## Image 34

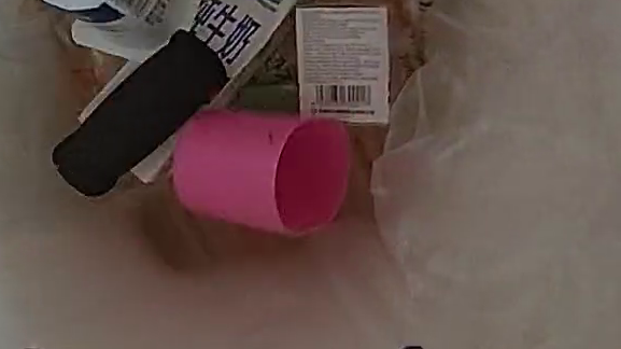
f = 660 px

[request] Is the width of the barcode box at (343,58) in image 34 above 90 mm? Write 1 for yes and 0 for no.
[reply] 0
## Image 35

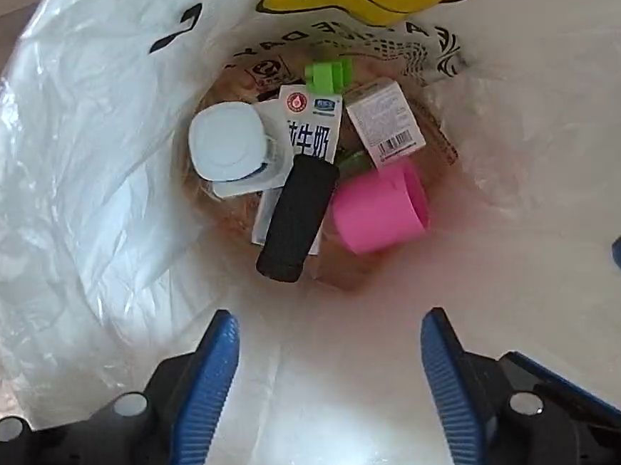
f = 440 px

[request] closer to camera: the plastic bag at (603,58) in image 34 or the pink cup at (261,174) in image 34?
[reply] Should be the plastic bag.
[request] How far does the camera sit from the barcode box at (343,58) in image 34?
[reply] Approximately 292 mm.
